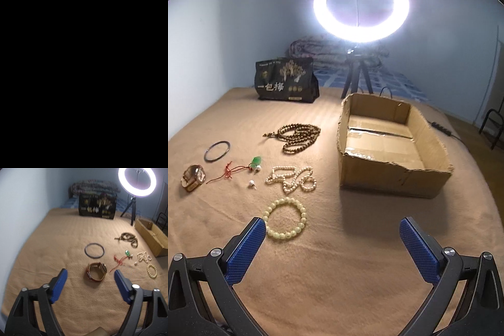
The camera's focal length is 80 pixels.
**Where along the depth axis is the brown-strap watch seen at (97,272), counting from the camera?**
I'd estimate 0.231m.

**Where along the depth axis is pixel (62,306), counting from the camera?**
I'd estimate 0.164m.

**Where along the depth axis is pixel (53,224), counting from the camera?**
I'd estimate 0.415m.

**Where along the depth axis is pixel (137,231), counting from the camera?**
I'd estimate 0.390m.

